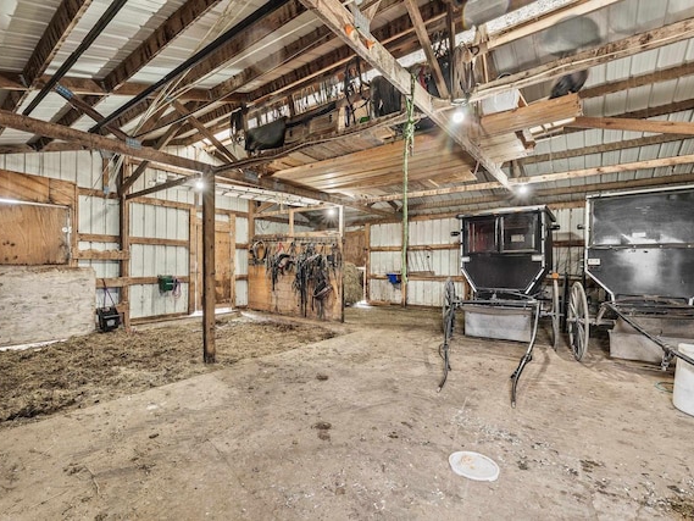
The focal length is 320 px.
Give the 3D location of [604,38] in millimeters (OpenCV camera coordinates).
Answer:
(2197, -1904, 2882)

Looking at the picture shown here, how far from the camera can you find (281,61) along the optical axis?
283 centimetres

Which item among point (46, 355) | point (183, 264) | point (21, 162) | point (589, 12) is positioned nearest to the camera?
point (589, 12)

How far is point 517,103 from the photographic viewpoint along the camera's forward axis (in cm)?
287

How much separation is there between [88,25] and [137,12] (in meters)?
0.46

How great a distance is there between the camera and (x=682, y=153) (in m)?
6.05

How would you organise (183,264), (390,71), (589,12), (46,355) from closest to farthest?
(390,71), (589,12), (46,355), (183,264)

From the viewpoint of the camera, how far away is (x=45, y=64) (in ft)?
8.06

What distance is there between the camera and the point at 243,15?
8.15 feet

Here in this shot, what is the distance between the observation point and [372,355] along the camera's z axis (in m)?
4.33

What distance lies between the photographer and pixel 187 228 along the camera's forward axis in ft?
24.0

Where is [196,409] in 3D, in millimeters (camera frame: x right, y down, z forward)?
(-1260, 1244, 2650)

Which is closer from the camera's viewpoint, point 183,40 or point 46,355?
point 183,40

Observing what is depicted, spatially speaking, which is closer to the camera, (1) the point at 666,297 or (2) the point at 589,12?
(2) the point at 589,12

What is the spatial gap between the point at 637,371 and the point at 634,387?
0.68 m

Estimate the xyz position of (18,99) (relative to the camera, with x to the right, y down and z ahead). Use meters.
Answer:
(-3.24, -1.59, 3.05)

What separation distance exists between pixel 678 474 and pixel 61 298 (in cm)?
723

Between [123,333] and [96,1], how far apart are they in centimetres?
501

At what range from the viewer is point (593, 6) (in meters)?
2.49

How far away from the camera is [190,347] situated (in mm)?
4633

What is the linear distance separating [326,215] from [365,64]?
26.2 ft

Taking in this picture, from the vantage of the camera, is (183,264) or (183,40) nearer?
(183,40)

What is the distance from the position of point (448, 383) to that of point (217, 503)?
2.39 m
